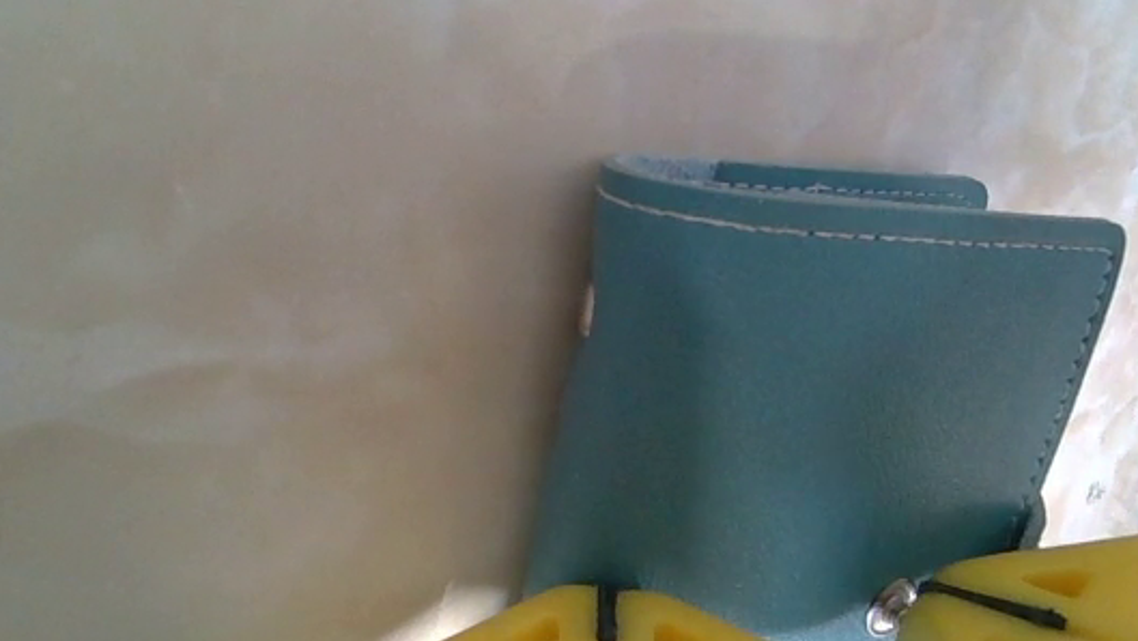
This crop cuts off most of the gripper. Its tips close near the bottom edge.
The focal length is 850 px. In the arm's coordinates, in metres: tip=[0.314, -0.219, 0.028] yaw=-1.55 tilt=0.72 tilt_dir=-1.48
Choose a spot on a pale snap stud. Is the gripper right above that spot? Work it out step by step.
Pale snap stud: pixel (889, 609)
Going straight down, the gripper lands at: (532, 570)
Gap right in the picture ~ 0.038 m
Gap up in the picture ~ -0.010 m
Picture right, in the arm's axes = (cos(yaw), sin(yaw)) = (cos(-1.55), sin(-1.55)) = (0.021, -1.000)
Picture up, in the arm's axes = (-sin(yaw), cos(yaw)) = (1.000, 0.021)
Move = gap right * picture right + gap up * picture up = 0.038 * (0.021, -1.000) + (-0.010) * (1.000, 0.021) = (-0.009, -0.038) m
New position = tip + move = (0.314, -0.219) + (-0.009, -0.038) = (0.305, -0.257) m
Distance to move = sqrt((-0.009)**2 + (-0.038)**2) = 0.039 m
Lined up (within 0.02 m)? 0.039 >= 0.02, so no
